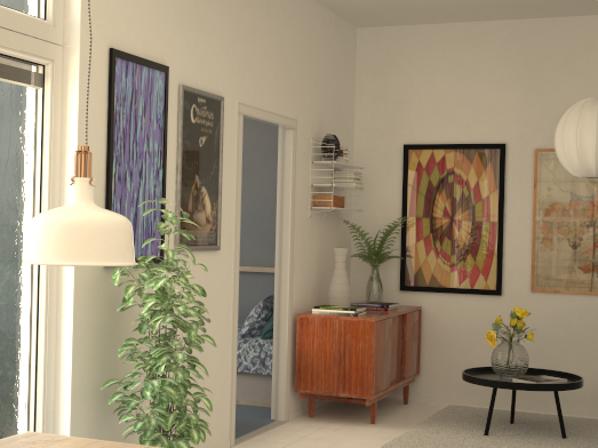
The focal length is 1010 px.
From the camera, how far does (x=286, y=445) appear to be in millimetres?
6079

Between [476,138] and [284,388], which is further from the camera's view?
[476,138]

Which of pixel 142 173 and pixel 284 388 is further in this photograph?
pixel 284 388

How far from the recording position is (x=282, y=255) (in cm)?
679

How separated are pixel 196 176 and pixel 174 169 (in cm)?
22

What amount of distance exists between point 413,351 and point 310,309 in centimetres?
95

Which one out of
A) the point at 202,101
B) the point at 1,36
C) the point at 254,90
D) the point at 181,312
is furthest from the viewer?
the point at 254,90

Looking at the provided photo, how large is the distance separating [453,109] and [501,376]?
7.14 feet

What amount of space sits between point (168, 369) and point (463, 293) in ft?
12.4

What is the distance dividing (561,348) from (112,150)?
4.18 meters

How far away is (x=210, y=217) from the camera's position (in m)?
5.60

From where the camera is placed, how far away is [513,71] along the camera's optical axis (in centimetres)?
762

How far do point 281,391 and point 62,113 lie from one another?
3011 millimetres

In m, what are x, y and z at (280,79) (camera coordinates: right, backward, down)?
(-0.12, -6.57, -0.94)

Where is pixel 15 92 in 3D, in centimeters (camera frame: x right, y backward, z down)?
(-117, -414, -54)

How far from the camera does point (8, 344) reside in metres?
4.14

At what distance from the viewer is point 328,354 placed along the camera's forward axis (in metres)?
6.74

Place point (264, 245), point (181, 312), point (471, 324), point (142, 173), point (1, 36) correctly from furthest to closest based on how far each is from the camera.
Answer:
point (264, 245)
point (471, 324)
point (142, 173)
point (181, 312)
point (1, 36)

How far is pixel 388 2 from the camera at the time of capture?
7143 millimetres

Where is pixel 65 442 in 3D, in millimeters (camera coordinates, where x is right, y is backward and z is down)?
(-579, -2492, 543)

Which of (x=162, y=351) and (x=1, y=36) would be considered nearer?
(x=1, y=36)

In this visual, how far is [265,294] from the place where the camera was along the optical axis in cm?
830

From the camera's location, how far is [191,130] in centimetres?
536
